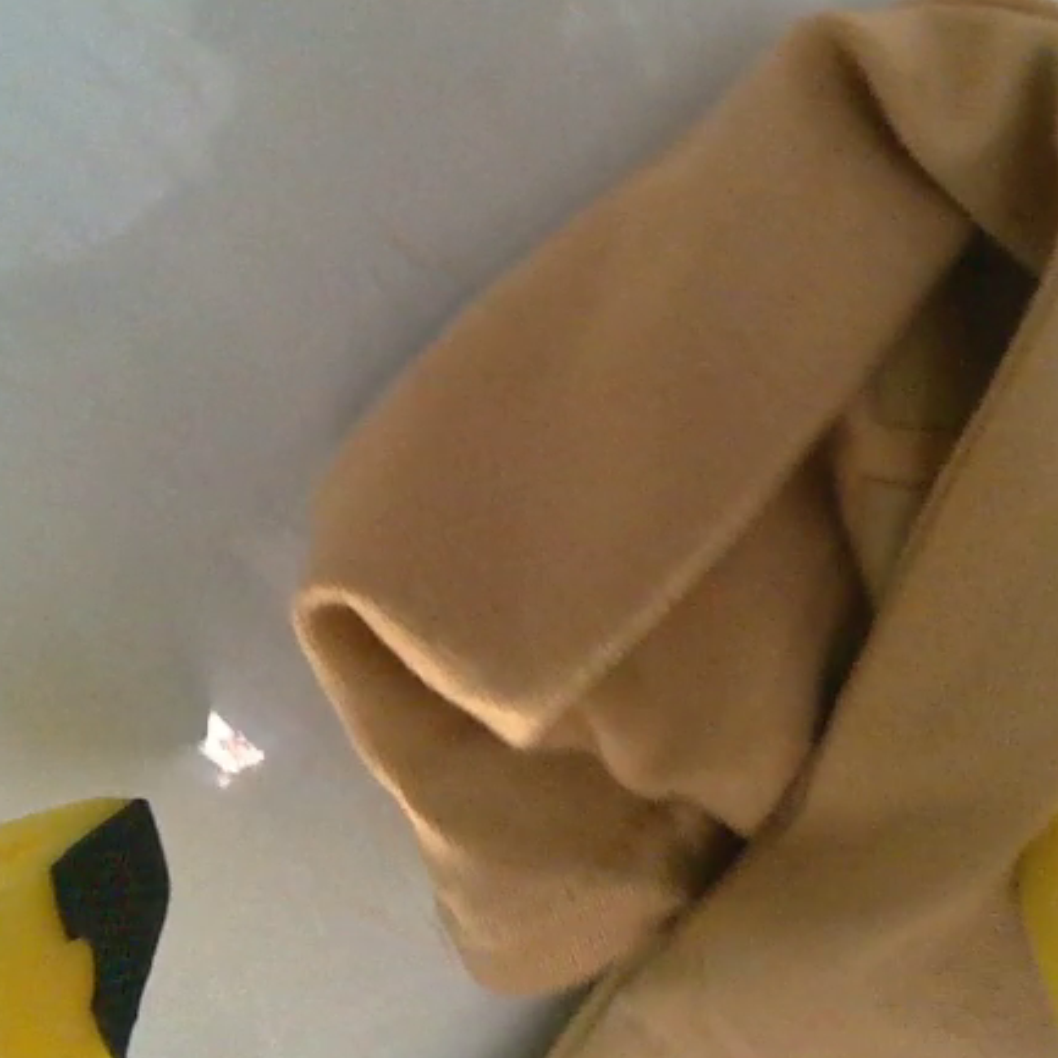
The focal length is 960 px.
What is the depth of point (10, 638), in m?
0.092
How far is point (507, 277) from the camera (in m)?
0.084
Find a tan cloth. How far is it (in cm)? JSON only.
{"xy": [778, 443], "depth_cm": 8.2}
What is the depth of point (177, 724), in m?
0.100
